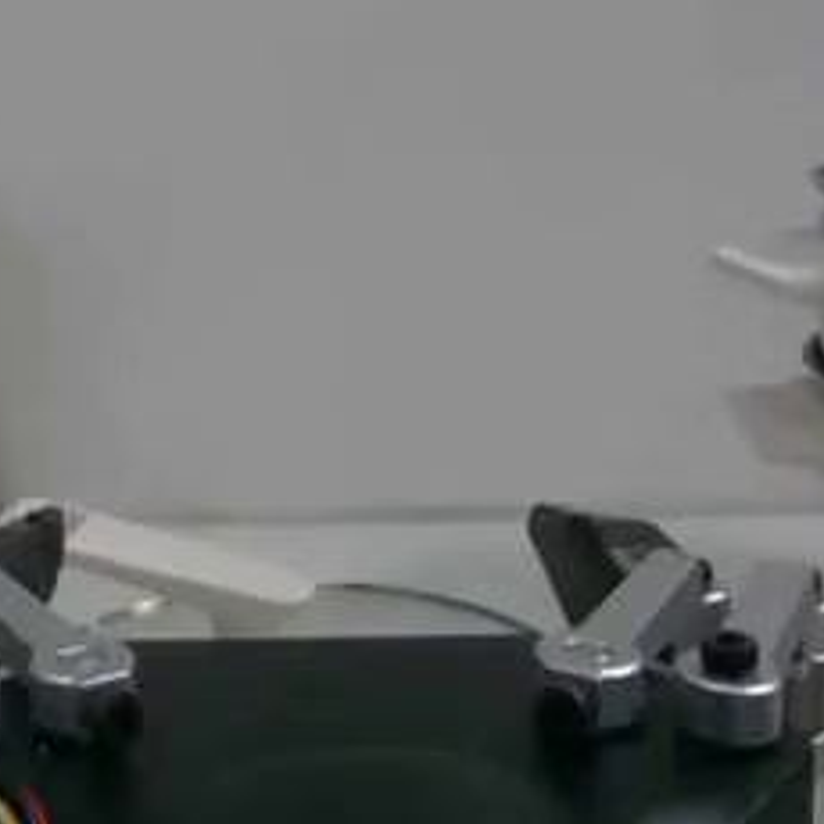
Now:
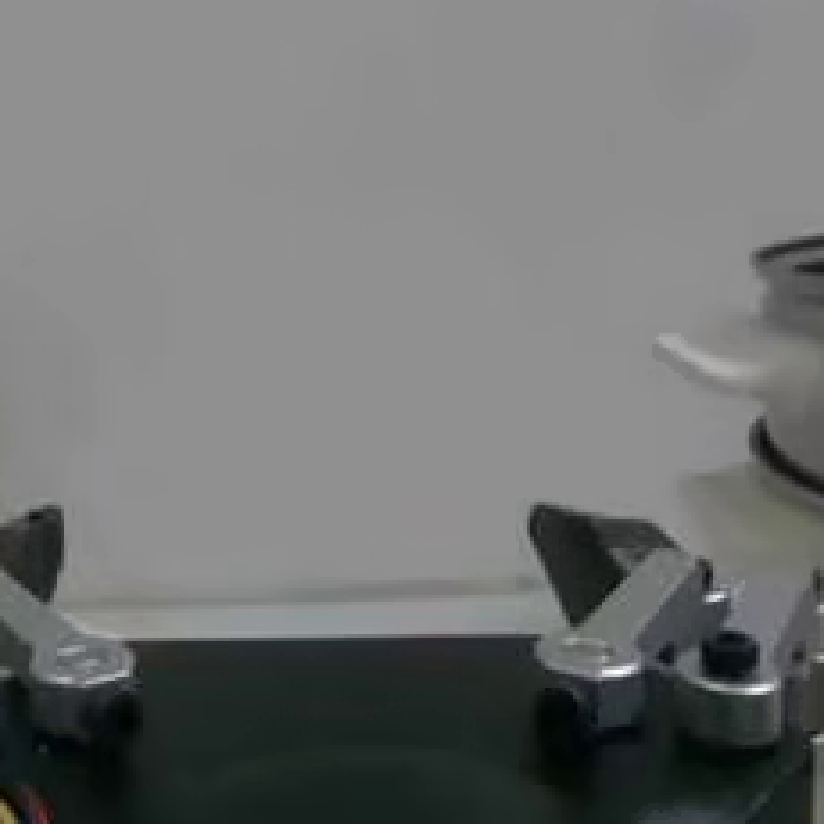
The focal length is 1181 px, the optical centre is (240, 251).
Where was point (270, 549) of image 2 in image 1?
[313, 471]
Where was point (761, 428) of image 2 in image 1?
[816, 343]
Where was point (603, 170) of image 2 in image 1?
[657, 101]
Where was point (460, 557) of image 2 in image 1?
[501, 483]
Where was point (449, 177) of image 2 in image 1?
[501, 106]
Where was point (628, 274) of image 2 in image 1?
[678, 206]
